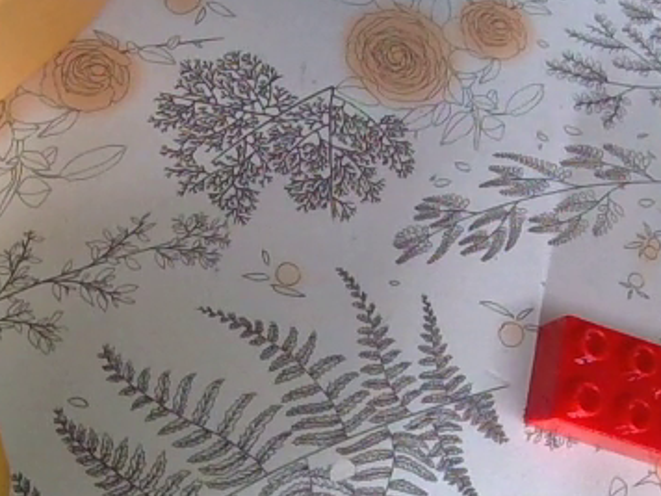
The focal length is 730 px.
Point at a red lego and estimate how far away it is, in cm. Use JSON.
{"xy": [617, 392], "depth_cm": 20.8}
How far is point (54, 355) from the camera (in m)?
0.197
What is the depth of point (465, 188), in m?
0.246
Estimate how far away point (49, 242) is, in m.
0.207
